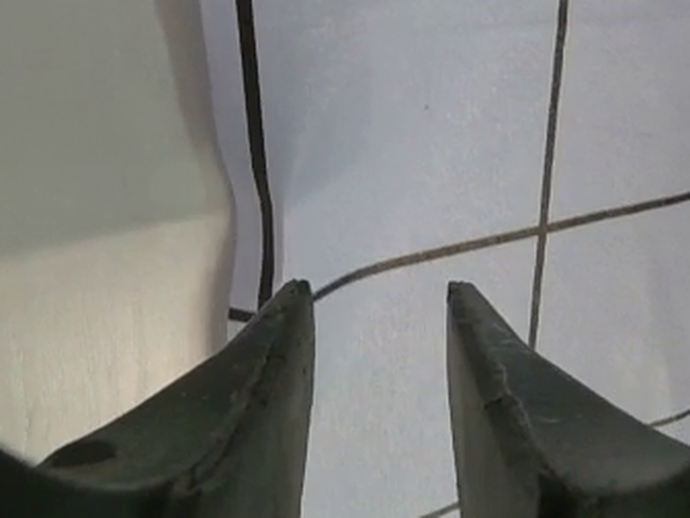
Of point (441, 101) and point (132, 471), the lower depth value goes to point (132, 471).
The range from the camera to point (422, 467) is 0.221 m.
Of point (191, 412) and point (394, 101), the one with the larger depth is point (394, 101).
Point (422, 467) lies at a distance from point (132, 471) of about 0.162 m.
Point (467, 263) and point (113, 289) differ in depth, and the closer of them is point (113, 289).
